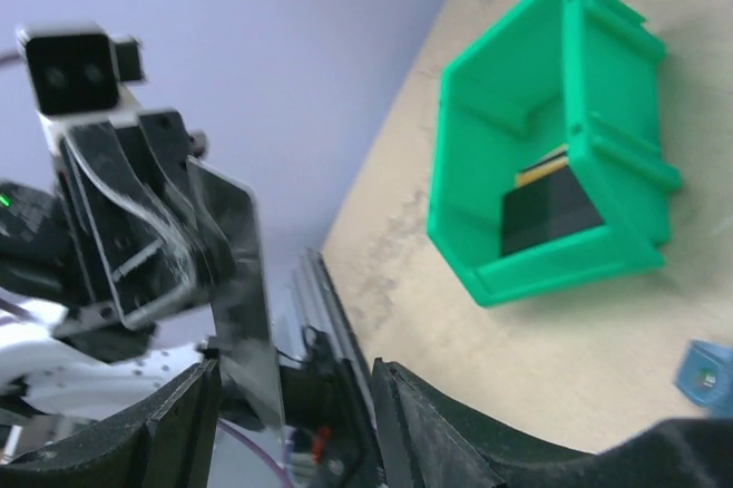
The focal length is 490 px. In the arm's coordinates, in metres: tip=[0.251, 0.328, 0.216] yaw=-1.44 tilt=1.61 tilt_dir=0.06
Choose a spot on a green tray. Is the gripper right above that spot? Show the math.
Green tray: pixel (548, 86)
Spot straight below the gripper: (718, 472)
Error right in the picture ≈ 0.059 m (measured parallel to the ground, though from here the point appears left of the landing spot)
Error up in the picture ≈ 0.258 m
Picture right, in the arm's axes = (cos(yaw), sin(yaw)) = (cos(-1.44), sin(-1.44)) = (0.130, -0.991)
Picture up, in the arm's axes = (-sin(yaw), cos(yaw)) = (0.991, 0.130)
Move = error right × picture right + error up × picture up = 0.059 × (0.130, -0.991) + 0.258 × (0.991, 0.130) = (0.263, -0.025) m
Target = tip + move = (0.251, 0.328) + (0.263, -0.025) = (0.514, 0.303) m
Distance to move = √(0.263² + (-0.025)²) = 0.264 m
Lined up (within 0.02 m)? 0.264 ≥ 0.02, so no
